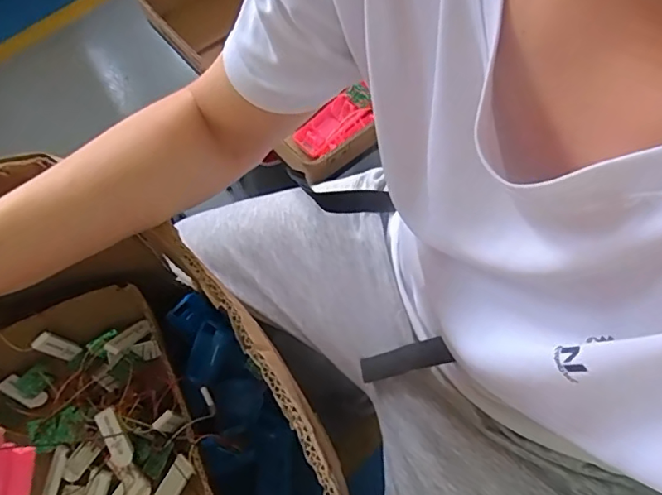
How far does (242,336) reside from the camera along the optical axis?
1.136 ft

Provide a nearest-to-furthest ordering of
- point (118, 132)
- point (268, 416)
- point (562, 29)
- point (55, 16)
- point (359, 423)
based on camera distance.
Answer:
point (562, 29) → point (118, 132) → point (268, 416) → point (359, 423) → point (55, 16)

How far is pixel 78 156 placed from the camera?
363 millimetres

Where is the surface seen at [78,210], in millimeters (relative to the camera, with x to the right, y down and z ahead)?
(-158, -23, 336)

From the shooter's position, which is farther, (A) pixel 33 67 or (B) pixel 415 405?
(A) pixel 33 67

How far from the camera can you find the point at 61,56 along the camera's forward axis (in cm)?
169.6

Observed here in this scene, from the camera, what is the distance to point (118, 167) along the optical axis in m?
0.360

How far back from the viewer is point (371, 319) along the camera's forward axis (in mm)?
526

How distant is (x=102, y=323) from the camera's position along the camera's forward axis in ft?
1.989

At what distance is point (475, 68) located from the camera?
0.716 feet

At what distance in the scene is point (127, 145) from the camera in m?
0.374

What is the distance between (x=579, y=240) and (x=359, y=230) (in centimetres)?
35.2

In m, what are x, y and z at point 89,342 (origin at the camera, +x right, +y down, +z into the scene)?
(-0.272, 0.107, 0.604)

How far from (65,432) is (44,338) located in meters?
0.100

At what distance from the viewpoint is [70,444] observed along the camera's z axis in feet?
1.758

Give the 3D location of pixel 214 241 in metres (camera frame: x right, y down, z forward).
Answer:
(-0.142, -0.007, 0.653)

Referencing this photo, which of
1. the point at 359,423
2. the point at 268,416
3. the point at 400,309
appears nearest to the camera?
the point at 400,309

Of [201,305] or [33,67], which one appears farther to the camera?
[33,67]

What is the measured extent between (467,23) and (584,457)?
13.94 inches

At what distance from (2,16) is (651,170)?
6.544 feet

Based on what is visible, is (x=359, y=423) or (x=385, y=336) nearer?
(x=385, y=336)

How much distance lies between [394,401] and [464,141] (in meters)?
0.336

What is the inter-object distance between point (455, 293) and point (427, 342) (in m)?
0.082
